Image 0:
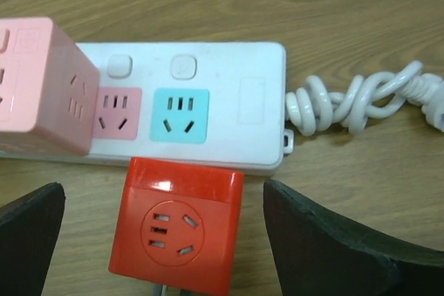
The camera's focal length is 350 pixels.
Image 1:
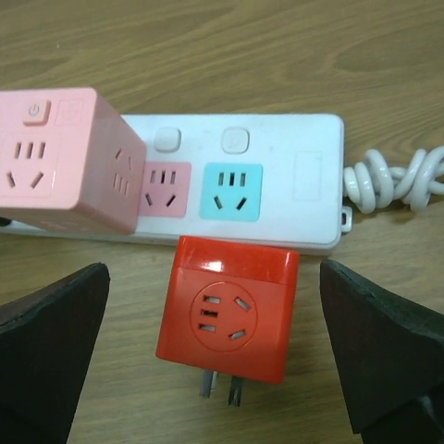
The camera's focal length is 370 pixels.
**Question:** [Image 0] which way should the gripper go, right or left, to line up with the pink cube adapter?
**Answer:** left

